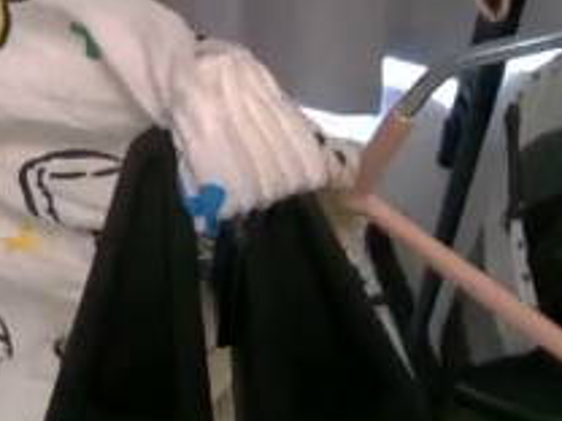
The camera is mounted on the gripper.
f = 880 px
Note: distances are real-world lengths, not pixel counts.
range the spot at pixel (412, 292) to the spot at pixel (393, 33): 0.45 m.
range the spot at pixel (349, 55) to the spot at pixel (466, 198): 0.59 m.
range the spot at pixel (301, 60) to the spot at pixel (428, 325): 0.52 m.
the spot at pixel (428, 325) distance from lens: 1.28 m.
